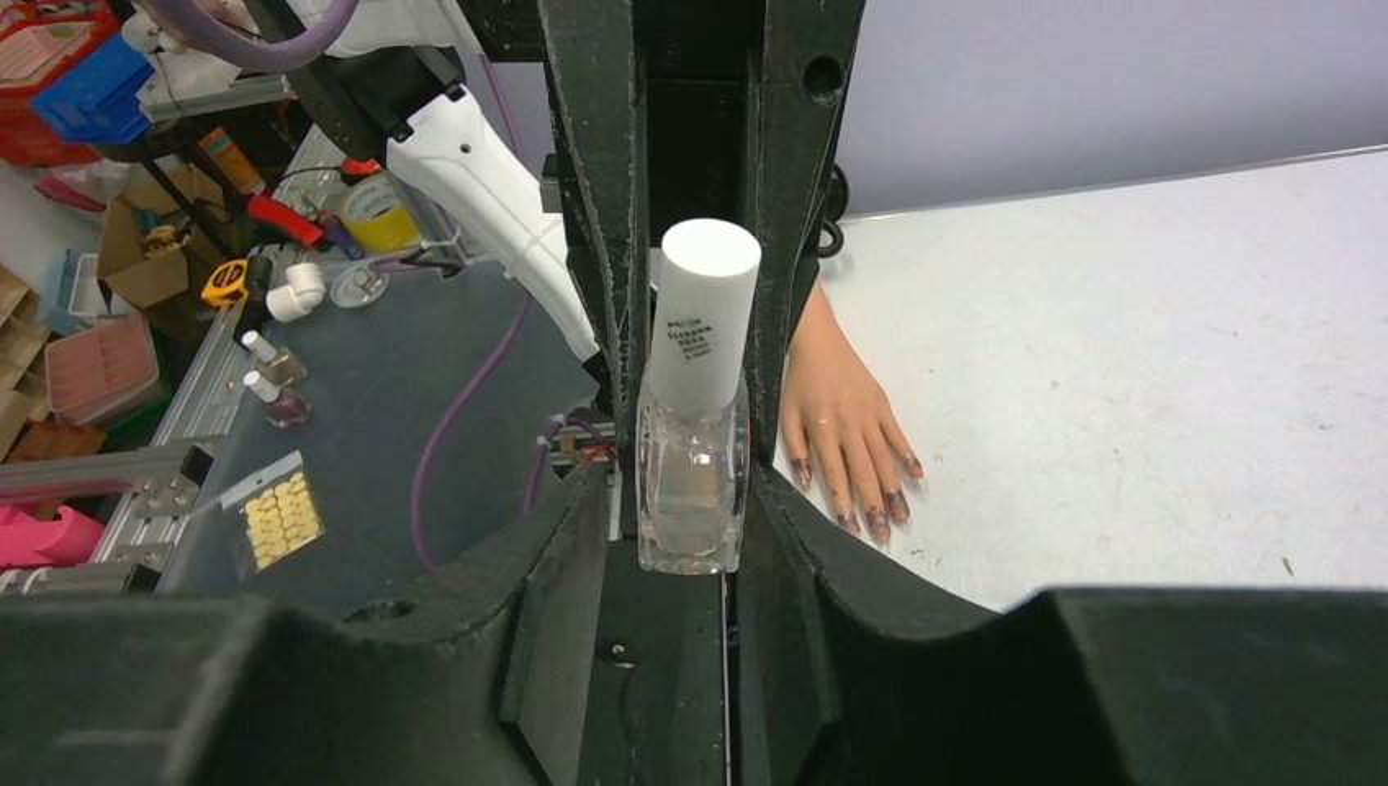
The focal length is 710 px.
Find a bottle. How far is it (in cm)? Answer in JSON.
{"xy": [691, 405], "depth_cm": 12.0}
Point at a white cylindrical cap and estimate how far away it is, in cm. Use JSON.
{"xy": [711, 249], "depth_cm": 10.5}
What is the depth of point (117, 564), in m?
0.613
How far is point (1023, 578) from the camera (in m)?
0.496
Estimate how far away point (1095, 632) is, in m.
0.032
